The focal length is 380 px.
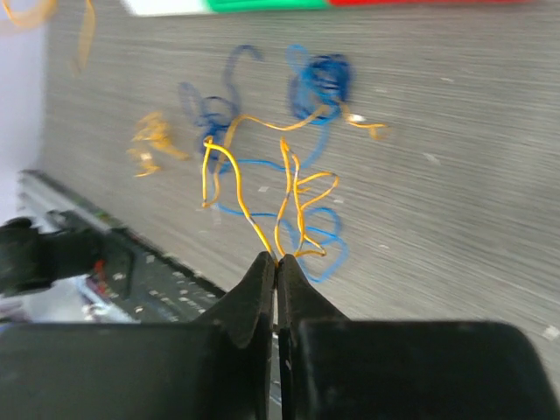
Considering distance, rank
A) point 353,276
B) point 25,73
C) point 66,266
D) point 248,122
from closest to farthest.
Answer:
point 353,276, point 248,122, point 66,266, point 25,73

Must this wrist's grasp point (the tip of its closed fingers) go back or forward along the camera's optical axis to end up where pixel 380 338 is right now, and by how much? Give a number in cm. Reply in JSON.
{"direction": "back", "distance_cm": 11.6}

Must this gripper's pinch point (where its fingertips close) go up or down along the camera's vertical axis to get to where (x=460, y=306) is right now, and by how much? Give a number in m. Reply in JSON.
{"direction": "down", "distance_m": 0.044}

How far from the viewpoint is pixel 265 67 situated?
13.11 inches

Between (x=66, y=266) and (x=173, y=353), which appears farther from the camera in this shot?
(x=66, y=266)

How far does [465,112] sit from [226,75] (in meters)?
0.221

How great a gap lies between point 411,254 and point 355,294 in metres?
0.057

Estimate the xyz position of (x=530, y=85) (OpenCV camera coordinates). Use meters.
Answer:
(0.143, -0.071, 0.213)

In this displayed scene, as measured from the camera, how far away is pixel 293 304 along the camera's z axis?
0.090m

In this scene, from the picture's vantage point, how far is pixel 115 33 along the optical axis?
48.2 cm

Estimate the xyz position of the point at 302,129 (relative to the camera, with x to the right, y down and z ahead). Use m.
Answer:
(0.019, -0.067, 0.314)

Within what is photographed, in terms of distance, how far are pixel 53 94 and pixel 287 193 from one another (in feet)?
1.646

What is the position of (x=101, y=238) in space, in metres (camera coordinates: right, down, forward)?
(-0.249, 0.040, 0.529)

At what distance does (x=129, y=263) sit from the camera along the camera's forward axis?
490 millimetres

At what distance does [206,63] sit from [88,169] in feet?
0.943

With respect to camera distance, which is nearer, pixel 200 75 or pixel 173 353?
pixel 173 353

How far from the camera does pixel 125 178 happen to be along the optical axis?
1.628 ft

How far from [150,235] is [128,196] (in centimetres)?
6.8

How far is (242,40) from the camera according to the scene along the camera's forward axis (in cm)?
34.7

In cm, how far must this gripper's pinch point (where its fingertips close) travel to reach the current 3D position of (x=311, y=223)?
16.9

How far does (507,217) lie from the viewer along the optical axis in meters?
0.225

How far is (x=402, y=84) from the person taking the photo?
10.20 inches

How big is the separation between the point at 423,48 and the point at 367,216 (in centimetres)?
12.0

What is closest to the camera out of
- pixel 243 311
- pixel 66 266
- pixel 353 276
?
pixel 243 311

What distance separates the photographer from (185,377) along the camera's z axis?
31mm

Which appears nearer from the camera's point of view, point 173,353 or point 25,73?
point 173,353

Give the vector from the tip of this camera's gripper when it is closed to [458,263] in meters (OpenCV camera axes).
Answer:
(0.119, 0.015, 0.096)
